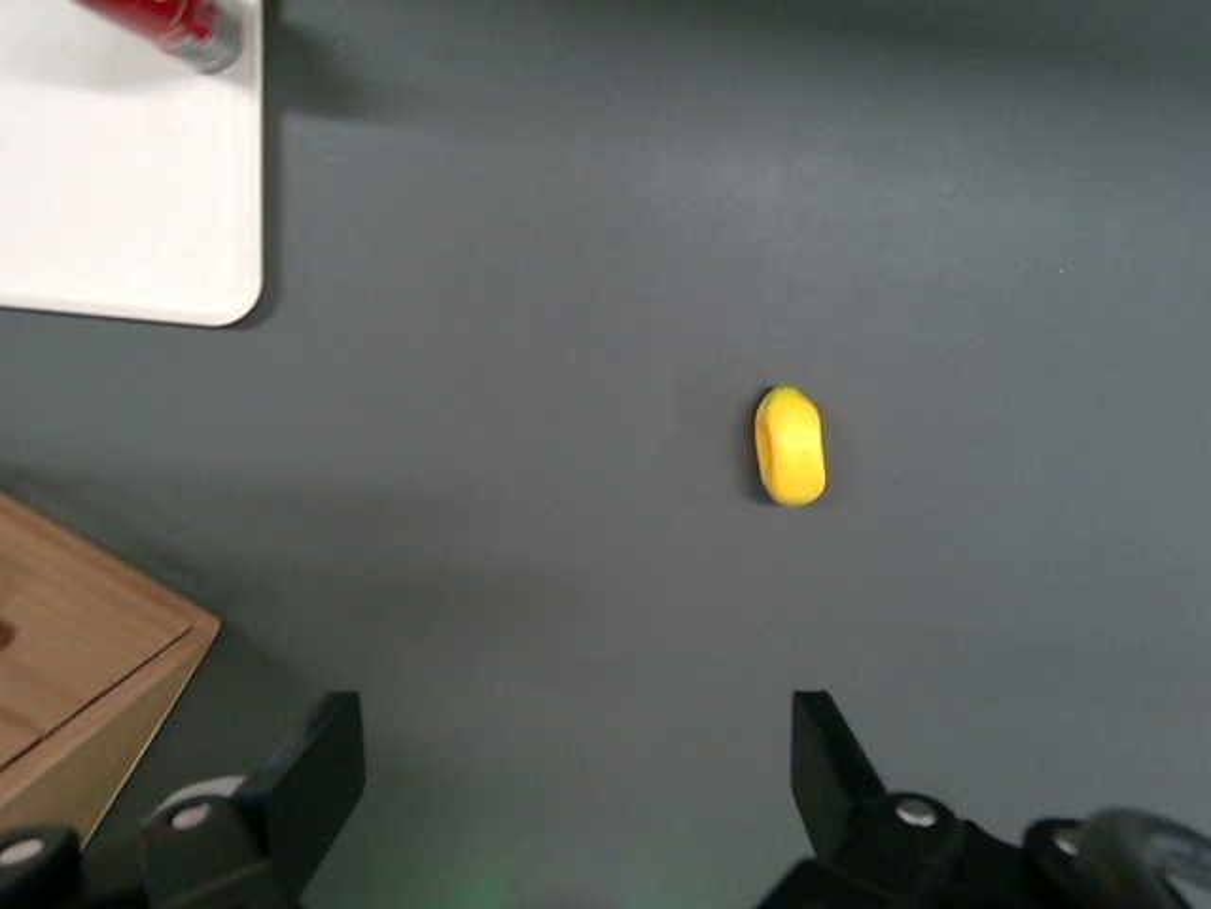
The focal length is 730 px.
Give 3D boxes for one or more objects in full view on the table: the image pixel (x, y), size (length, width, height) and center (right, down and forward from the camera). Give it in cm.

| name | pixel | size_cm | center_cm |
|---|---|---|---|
| yellow object | [788, 423] | [7.9, 4.3, 4.5] | [12.8, -0.7, 51.9] |

